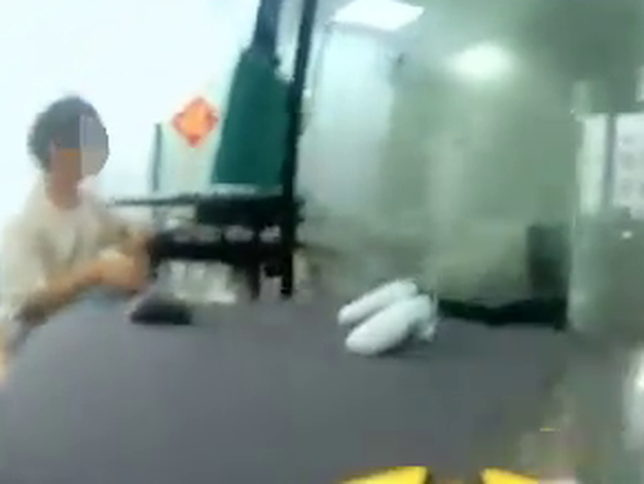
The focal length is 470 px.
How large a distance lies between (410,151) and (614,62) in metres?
0.62

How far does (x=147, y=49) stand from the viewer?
3603 millimetres

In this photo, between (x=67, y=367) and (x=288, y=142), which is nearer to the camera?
(x=67, y=367)

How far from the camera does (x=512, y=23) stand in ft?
2.40

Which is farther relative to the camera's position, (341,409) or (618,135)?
(618,135)

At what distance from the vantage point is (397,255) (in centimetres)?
119.2

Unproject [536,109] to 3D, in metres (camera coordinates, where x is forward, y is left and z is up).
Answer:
(0.687, -0.344, 0.226)

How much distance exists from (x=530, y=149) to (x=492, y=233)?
17.9 cm

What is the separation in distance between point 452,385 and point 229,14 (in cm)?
392.6

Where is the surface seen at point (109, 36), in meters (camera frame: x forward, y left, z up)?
(3.478, 1.963, 1.733)

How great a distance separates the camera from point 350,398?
392 millimetres

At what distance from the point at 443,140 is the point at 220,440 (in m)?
0.83

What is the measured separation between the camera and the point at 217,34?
368.7cm

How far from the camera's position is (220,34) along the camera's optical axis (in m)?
3.69

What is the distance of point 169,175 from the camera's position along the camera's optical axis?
3.94 metres

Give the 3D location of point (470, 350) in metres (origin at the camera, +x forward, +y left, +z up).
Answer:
(0.517, -0.172, -0.129)

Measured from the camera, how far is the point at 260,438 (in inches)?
12.49

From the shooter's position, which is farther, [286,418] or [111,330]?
[111,330]

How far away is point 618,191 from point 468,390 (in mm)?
367

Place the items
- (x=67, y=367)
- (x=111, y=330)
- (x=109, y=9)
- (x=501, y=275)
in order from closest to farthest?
(x=67, y=367), (x=111, y=330), (x=501, y=275), (x=109, y=9)

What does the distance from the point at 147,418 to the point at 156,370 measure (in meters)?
0.11

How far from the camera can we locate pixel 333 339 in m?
0.57

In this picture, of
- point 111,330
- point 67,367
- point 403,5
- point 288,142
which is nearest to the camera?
point 67,367
